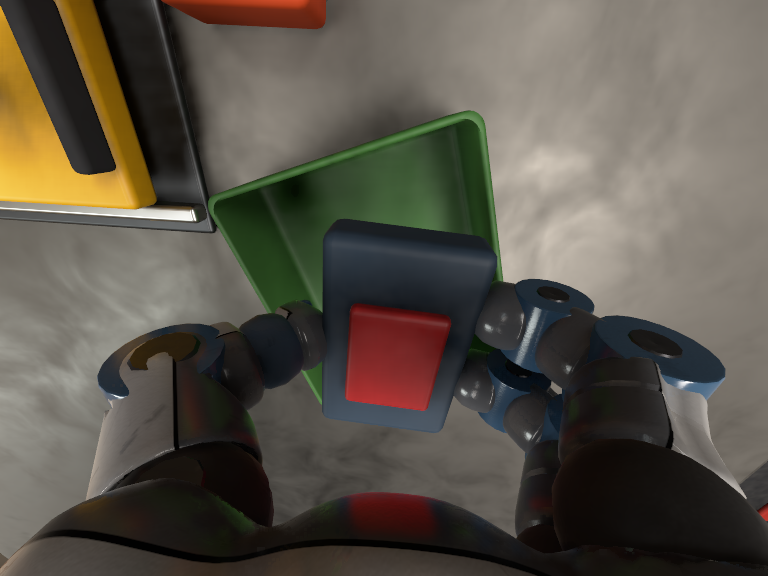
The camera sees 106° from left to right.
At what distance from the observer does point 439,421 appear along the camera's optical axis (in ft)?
0.366

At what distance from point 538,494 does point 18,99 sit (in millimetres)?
237

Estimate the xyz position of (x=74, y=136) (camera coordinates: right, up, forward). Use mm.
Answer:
(-123, 60, 115)

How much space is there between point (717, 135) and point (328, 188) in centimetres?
20.1

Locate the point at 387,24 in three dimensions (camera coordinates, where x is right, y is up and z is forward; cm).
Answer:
(0.2, 12.0, 13.2)

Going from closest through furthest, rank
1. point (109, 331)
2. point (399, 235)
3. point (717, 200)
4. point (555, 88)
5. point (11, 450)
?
1. point (399, 235)
2. point (555, 88)
3. point (717, 200)
4. point (109, 331)
5. point (11, 450)

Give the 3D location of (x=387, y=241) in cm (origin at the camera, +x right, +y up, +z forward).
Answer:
(0.1, 1.3, 7.9)

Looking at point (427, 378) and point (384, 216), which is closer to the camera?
point (427, 378)

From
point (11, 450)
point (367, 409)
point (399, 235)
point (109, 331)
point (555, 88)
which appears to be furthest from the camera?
point (11, 450)

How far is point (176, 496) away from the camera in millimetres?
39

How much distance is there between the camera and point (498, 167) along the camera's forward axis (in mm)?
158

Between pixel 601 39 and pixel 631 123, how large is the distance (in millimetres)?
42

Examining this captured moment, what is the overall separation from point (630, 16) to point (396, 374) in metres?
0.182

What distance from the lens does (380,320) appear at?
0.084 metres

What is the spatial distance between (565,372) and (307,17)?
0.157 meters

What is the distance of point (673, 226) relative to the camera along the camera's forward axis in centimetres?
16.8

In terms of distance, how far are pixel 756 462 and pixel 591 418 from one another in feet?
1.302

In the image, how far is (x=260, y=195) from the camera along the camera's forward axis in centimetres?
16.7

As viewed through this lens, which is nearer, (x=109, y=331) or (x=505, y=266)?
(x=505, y=266)

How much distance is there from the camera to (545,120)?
0.146 meters

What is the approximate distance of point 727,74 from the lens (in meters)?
0.134

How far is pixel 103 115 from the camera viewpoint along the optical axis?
12.6 centimetres

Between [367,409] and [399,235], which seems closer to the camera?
[399,235]
